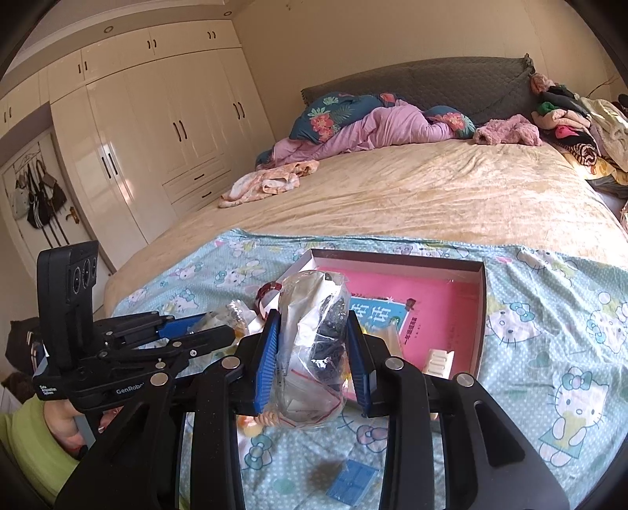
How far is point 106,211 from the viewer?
149.1 centimetres

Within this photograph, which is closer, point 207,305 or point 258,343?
point 258,343

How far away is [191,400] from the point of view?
6.0 cm

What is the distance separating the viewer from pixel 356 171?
0.979 metres

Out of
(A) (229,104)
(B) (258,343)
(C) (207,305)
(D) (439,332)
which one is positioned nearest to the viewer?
(B) (258,343)

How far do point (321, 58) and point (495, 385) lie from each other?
2.686 m

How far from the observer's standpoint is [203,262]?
62.3cm

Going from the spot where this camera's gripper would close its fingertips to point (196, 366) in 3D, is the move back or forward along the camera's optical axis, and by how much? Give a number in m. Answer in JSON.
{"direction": "forward", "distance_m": 0.075}

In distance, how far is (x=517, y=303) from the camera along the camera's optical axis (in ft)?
0.756

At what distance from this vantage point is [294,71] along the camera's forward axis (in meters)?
2.045

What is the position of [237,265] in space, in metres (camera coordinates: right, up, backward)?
(-0.175, -0.016, -0.546)

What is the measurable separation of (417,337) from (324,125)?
1.351 meters

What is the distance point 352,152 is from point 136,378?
1.519 m

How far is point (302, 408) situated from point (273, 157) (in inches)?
58.51

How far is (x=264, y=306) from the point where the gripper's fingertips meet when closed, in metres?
0.245

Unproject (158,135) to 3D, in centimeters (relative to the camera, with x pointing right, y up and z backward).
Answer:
(-143.8, 114.3, -170.7)

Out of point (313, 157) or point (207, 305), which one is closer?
point (207, 305)

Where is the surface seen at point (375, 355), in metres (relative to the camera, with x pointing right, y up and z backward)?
(0.024, -0.037, -0.083)

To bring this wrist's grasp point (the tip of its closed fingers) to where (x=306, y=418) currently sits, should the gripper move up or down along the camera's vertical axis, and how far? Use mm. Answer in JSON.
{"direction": "down", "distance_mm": 35}

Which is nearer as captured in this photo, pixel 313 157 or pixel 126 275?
pixel 126 275

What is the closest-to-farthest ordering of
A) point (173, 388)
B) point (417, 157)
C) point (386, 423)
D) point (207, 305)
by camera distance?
point (173, 388) < point (386, 423) < point (207, 305) < point (417, 157)

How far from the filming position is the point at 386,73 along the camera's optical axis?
1496mm

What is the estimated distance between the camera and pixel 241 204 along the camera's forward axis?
1.075 m

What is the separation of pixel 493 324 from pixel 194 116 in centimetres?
269.3

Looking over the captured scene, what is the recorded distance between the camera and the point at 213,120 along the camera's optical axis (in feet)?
6.926

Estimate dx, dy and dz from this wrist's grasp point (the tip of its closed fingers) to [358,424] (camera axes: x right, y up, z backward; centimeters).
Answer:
(4.3, -12.4, -6.0)

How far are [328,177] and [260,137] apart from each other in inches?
82.52
